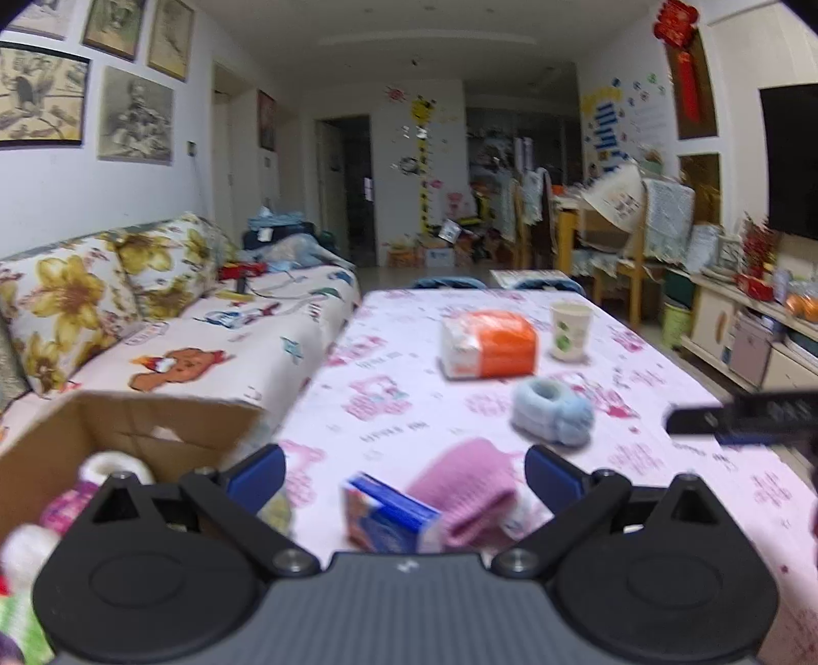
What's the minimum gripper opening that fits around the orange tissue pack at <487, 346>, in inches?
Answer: Roughly 4.9 in
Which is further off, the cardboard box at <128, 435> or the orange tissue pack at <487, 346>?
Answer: The orange tissue pack
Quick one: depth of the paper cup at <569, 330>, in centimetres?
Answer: Roughly 49.7 cm
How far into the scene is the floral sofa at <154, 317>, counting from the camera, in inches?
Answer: Roughly 42.1 in
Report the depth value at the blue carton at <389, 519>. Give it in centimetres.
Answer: Roughly 21.1 cm
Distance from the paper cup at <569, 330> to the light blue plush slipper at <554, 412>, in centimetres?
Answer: Roughly 20.7 cm
